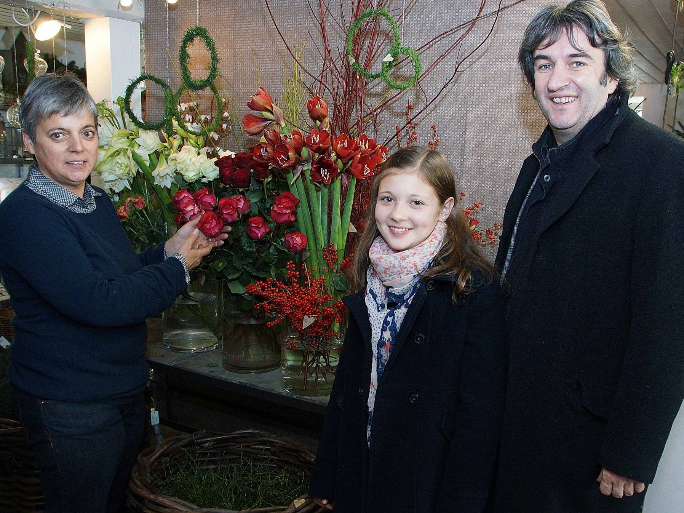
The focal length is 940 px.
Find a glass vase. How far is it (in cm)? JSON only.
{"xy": [193, 319], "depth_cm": 336.6}
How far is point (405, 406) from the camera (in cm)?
252.1
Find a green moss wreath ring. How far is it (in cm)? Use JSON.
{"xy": [391, 50], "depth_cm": 312.2}
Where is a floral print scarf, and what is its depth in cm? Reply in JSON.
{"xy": [394, 297], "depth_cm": 257.4}
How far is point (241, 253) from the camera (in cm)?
302.0
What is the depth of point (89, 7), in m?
3.797
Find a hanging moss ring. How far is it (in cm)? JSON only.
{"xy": [187, 58], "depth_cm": 340.8}
